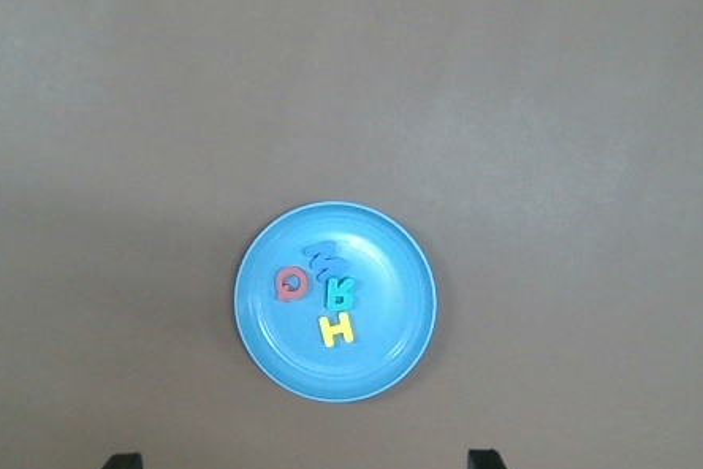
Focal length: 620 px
Could you tell me whether the blue plate would fit into a gap 10 in wide?
Yes
